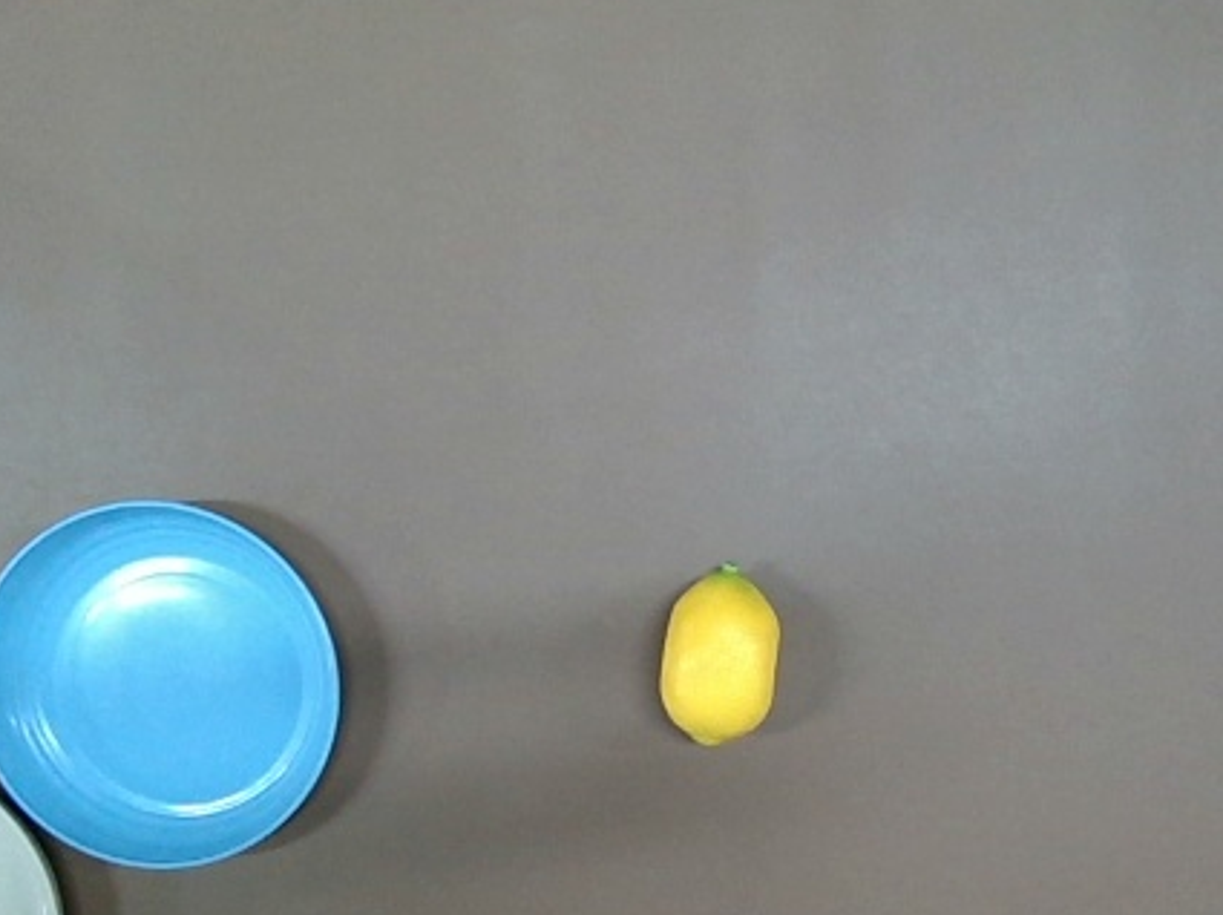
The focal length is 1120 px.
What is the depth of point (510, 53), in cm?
58.3
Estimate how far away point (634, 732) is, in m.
0.61
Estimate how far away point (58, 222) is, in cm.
59.2
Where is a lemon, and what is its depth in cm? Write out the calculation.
Pixel: (723, 654)
Opposite edges: (720, 568), (720, 743)
Apparent size = 743 − 568 = 175 px
Actual size ≈ 8.9 cm
Distance from the camera = focal length × actual size / apparent size = 1120 × 8.9 / 175 = 57.0 cm
